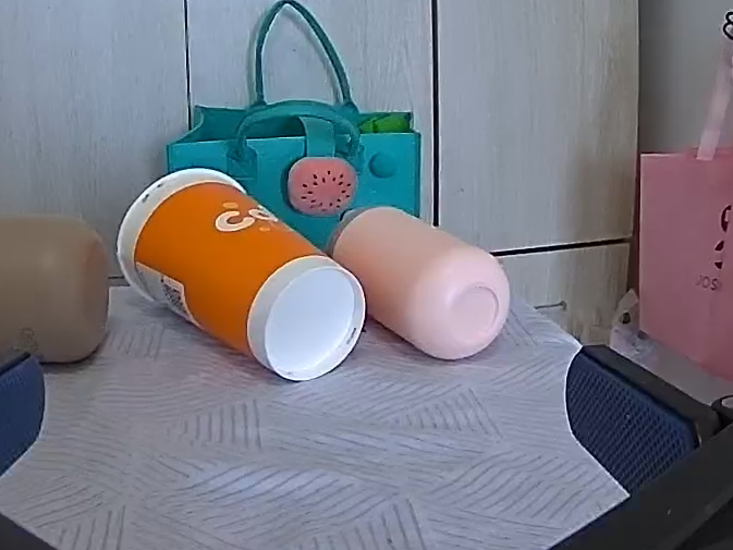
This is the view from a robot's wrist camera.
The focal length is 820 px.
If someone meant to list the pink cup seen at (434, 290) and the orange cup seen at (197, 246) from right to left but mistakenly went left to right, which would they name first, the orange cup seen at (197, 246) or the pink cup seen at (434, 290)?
the orange cup
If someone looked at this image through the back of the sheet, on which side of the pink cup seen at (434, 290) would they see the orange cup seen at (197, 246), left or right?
right
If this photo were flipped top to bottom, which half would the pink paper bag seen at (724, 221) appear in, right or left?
right
